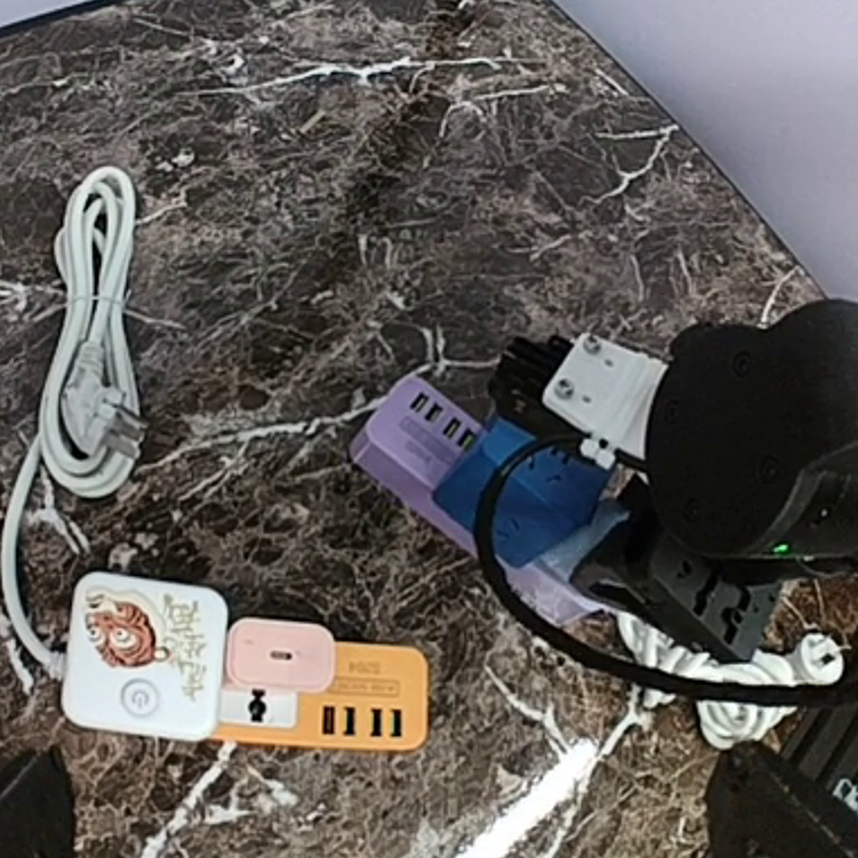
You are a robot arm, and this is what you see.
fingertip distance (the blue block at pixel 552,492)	25.8cm.
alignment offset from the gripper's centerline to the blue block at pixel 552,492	Right by 7.3cm and down by 9.1cm.
